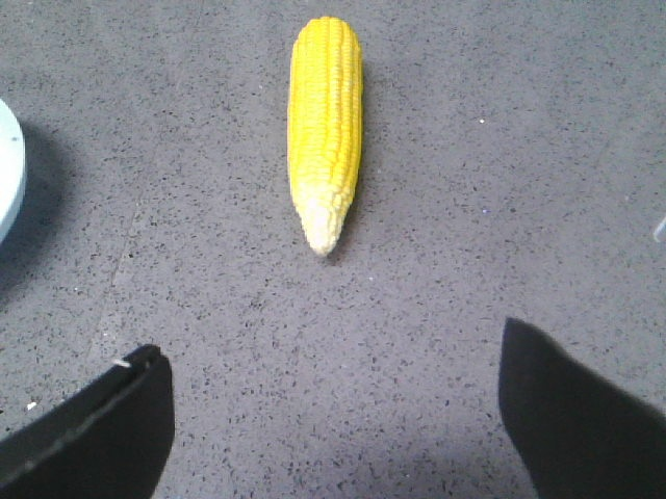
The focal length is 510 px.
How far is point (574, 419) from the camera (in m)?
0.087
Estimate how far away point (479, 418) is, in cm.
25.1
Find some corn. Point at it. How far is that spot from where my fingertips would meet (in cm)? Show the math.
Where the fingertips would meet: at (342, 377), depth ≈ 11.7 cm
Corn: at (325, 113), depth ≈ 31.0 cm
Ahead = object depth − fingertip depth = 31.0 − 11.7 = 19.3 cm
Right of the fingertips ≈ -0.6 cm
Down from the fingertips ≈ -10.7 cm
Total distance = √(ahead² + right² + down²) = √(19.3² + (-0.6)² + (-10.7)²) = 22.1 cm
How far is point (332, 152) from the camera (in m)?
0.295
